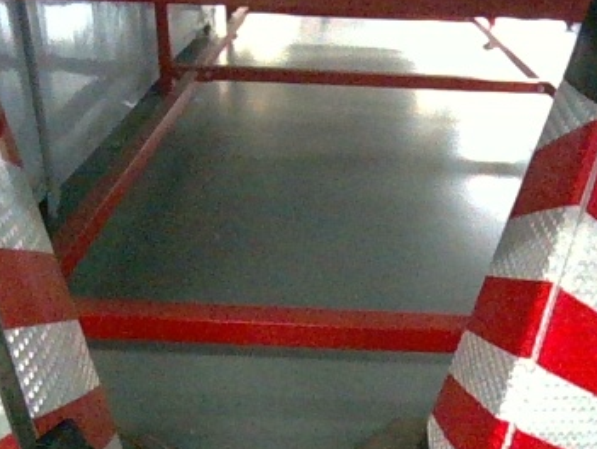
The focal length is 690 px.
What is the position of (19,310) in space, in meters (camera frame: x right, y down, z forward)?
(-0.187, 0.058, 0.465)

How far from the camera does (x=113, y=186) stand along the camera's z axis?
1220mm

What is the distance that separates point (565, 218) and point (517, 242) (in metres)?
0.083

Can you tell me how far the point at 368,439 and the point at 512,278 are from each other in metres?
0.350

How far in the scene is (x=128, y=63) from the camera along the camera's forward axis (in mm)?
1772

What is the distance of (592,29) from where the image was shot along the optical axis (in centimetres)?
49.4

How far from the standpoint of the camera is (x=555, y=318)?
1.674 ft

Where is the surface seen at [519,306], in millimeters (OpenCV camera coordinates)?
(178, 67, 545)

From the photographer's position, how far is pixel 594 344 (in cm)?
51.5

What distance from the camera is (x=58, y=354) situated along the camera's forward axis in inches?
20.69

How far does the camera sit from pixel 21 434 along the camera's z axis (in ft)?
1.481

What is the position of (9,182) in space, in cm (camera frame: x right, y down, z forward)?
(-19.5, -2.7, 47.7)

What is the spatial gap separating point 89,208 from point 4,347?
2.367ft

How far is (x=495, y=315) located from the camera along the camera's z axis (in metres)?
0.597

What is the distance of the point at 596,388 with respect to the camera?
528mm

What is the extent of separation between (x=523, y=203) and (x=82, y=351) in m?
0.392
